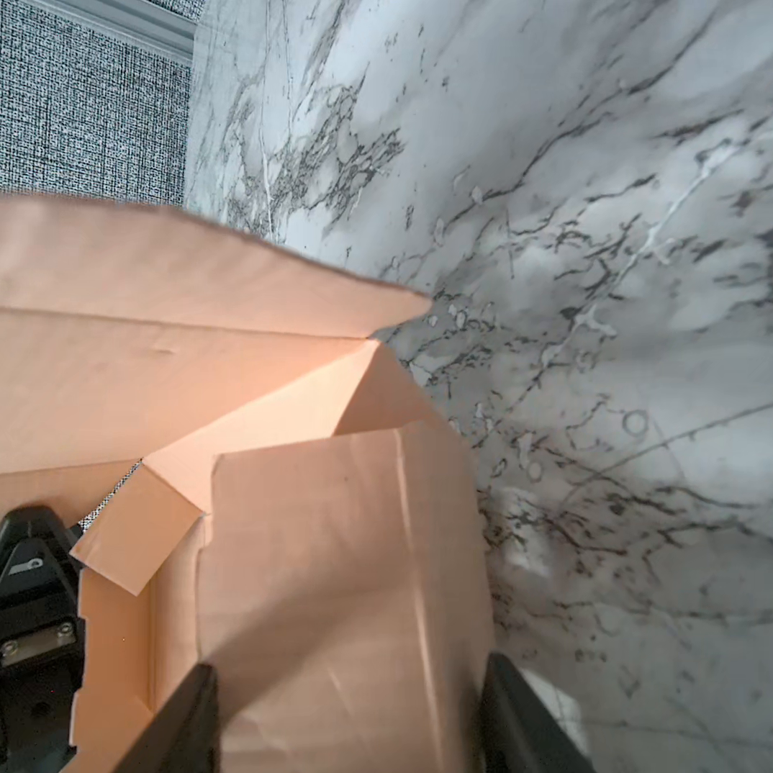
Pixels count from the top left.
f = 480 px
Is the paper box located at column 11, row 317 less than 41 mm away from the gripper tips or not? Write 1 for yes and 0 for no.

0

